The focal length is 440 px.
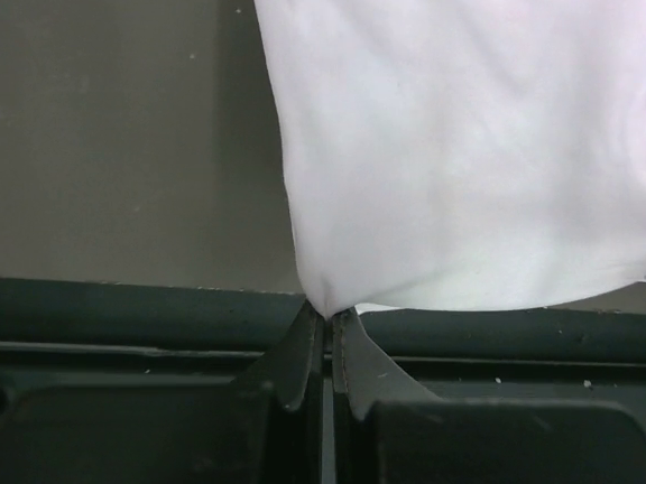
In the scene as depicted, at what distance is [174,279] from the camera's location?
18.4 centimetres

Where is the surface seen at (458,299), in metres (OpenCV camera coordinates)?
(0.061, 0.026, 0.198)

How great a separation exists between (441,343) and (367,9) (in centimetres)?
16.0

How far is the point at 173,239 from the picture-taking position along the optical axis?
0.180m

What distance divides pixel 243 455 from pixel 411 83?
0.530 feet

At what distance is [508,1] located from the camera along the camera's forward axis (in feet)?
0.538

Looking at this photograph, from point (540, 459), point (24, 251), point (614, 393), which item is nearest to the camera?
point (540, 459)

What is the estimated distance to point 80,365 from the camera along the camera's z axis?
19.2cm

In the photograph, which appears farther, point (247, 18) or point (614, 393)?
point (614, 393)

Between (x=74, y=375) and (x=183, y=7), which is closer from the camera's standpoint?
(x=183, y=7)

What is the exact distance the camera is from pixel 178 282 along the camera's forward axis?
0.185m

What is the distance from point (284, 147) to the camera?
166 millimetres

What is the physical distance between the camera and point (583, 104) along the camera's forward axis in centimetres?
18.1

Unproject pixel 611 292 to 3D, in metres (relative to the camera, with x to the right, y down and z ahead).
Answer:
(0.145, 0.026, 0.216)

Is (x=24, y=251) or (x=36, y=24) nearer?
(x=36, y=24)

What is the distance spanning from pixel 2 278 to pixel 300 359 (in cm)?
15.2

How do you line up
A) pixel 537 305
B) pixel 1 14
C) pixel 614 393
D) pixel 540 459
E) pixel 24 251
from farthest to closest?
pixel 614 393
pixel 537 305
pixel 24 251
pixel 1 14
pixel 540 459

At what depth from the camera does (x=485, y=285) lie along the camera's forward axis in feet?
0.642

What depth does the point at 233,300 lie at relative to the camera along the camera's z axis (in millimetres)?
195

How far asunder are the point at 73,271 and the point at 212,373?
7.5 cm

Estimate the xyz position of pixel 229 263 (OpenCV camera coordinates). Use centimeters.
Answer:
(-4.0, 0.9, 18.6)

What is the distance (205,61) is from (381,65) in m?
0.065

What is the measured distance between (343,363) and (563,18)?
163 millimetres
